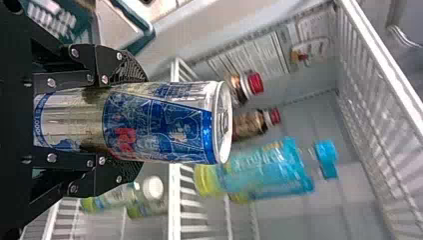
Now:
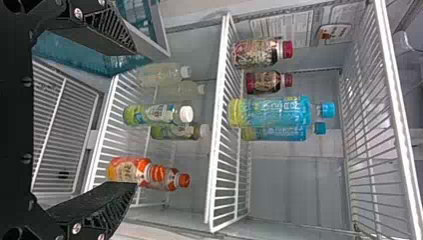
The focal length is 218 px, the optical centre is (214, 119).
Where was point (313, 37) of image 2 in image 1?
[289, 61]
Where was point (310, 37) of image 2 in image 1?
[285, 62]
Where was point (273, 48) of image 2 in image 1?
[238, 86]
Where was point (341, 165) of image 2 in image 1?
[376, 209]
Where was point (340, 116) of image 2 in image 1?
[354, 145]
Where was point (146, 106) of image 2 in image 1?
hidden
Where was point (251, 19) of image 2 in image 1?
[208, 58]
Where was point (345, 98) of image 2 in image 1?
[353, 121]
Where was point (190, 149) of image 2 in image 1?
hidden
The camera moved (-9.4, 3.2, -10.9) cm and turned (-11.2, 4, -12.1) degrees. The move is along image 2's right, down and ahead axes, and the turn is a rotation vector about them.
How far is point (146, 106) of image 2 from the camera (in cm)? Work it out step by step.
Match in image 1: hidden, so can't triangulate
Estimated depth ≈ 54.3 cm
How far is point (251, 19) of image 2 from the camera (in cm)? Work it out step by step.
Match in image 1: (208, 58)
Lens distortion: small
Without the rotation = (208, 58) rotated by (11.2, -4, 12.1) degrees = (210, 7)
Shift in x = 210 − 251 = -41 px
Pixels from centre = 210 − 214 = -4 px
Depth = (focal length × move right − pixels from centre × move ahead) ÷ shift = (218 × (-9.4) − (-4) × (-10.9)) ÷ (-41) = (-2049.2 − 43.6) ÷ (-41) = -2092.8 ÷ (-41) = 51.0 cm
